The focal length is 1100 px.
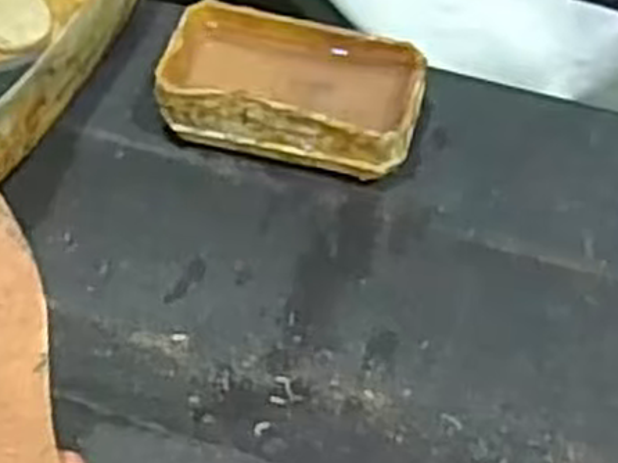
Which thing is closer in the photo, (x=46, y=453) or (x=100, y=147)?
(x=46, y=453)

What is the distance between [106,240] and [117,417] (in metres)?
0.110

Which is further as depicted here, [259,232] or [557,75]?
[557,75]

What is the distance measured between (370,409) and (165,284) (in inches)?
4.76

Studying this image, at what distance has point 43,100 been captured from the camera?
1.728 feet

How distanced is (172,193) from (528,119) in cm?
18.7

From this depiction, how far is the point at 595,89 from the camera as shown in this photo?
0.726 m

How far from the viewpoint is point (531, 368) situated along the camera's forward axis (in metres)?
0.533

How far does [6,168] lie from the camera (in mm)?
527

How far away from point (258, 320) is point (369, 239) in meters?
0.068

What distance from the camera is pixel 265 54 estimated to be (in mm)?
566

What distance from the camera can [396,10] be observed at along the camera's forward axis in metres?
0.694

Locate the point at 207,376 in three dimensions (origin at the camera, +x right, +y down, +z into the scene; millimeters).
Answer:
(-50, 70, 535)

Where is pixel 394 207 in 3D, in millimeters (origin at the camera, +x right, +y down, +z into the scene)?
(41, -12, 548)

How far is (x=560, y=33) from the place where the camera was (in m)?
0.704

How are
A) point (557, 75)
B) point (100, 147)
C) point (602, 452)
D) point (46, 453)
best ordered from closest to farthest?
point (46, 453) → point (602, 452) → point (100, 147) → point (557, 75)

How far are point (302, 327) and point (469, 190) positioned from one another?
0.349 feet

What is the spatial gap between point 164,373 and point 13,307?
240mm

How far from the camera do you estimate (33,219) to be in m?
0.568

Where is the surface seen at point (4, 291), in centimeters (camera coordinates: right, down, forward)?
(-8.4, 1.7, 29.8)

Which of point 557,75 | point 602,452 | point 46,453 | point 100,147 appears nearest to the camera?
point 46,453

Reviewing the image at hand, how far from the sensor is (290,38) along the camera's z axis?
1.857 ft

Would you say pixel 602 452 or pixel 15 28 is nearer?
pixel 602 452
